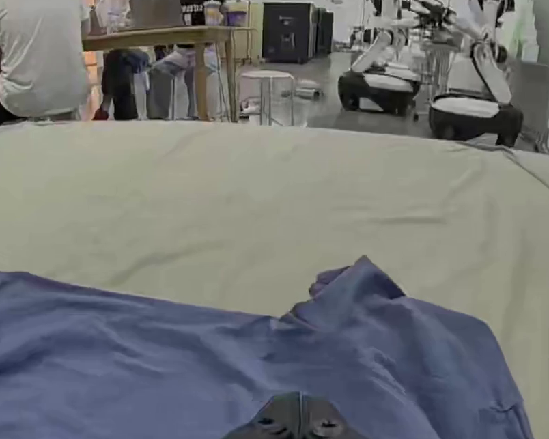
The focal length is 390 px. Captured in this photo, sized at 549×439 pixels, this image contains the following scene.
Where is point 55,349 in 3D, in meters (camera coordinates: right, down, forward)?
(-0.188, 0.108, 0.288)

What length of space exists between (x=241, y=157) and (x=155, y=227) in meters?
0.302

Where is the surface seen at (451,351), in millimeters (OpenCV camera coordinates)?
(129, 97, 254)

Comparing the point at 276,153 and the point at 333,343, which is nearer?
the point at 333,343

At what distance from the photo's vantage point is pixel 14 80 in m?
1.294

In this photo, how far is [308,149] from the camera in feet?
2.611

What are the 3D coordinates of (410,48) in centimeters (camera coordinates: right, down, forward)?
(132.6, -172.6, 348.9)

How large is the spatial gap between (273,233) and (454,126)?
99.13 inches

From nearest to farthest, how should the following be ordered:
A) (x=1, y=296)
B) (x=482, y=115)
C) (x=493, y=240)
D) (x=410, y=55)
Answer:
1. (x=1, y=296)
2. (x=493, y=240)
3. (x=482, y=115)
4. (x=410, y=55)

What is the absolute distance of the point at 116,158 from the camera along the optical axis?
0.748 m

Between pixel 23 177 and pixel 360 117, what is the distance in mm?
3070

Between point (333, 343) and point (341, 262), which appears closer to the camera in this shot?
point (333, 343)

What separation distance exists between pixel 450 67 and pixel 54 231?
354.7 cm

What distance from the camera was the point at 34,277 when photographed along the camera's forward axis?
0.369 meters

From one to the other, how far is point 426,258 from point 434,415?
23.2 cm

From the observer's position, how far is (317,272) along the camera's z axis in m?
0.402

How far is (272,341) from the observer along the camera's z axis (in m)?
0.303

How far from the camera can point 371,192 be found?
0.598m

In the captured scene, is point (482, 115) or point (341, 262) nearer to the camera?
point (341, 262)

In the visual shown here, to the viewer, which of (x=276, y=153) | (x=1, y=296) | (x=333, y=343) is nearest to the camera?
(x=333, y=343)

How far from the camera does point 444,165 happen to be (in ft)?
2.420

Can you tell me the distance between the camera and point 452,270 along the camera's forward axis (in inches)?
15.85

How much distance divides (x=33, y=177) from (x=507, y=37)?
10.775 ft
